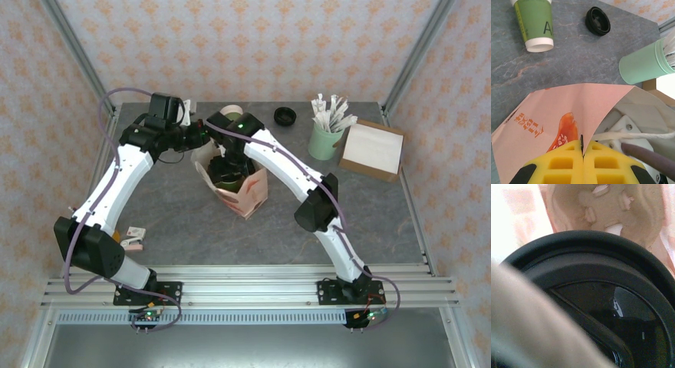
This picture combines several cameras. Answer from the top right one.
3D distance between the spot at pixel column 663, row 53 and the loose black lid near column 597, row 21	22.9 centimeters
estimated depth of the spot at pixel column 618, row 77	51.3 centimeters
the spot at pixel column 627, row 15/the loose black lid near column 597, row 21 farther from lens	The spot at pixel column 627, row 15
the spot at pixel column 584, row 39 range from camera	46.0 centimeters
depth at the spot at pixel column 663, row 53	39.1 centimeters
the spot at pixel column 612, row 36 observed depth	53.7 centimeters
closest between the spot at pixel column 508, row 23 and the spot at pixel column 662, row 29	The spot at pixel column 508, row 23
